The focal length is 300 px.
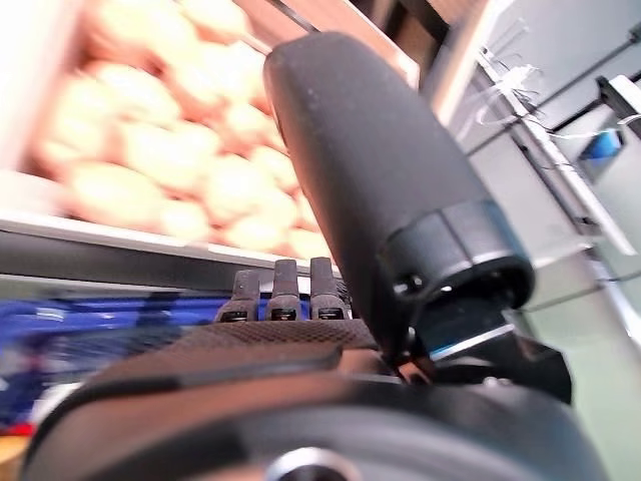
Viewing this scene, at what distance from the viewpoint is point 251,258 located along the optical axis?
0.706ft

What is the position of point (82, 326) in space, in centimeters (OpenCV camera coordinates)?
(-16.6, 6.4, 21.8)

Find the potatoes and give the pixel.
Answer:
(171, 161)

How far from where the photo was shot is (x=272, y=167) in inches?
10.30

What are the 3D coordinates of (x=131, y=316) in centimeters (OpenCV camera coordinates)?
(-14.1, 6.1, 23.5)

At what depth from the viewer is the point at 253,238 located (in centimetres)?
24.4

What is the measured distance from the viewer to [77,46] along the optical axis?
0.189 meters

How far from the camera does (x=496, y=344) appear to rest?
0.056m

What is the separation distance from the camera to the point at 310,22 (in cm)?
30.6

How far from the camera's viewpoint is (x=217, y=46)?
0.795ft

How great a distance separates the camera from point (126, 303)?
0.232 metres
